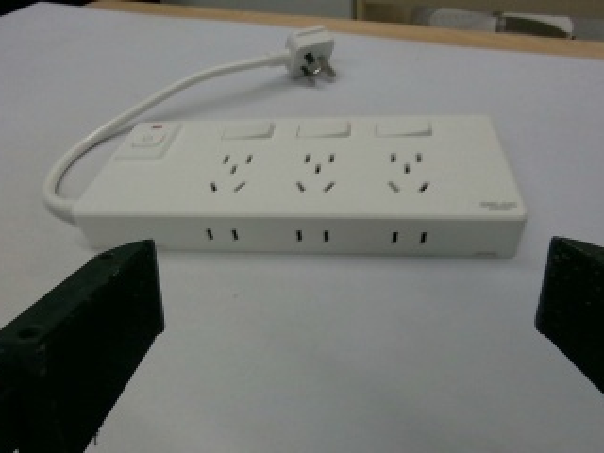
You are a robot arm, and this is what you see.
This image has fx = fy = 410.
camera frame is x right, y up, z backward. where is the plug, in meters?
(-0.003, 0.139, -0.313)
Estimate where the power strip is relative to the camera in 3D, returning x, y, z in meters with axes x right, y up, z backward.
(0.034, 0.020, -0.195)
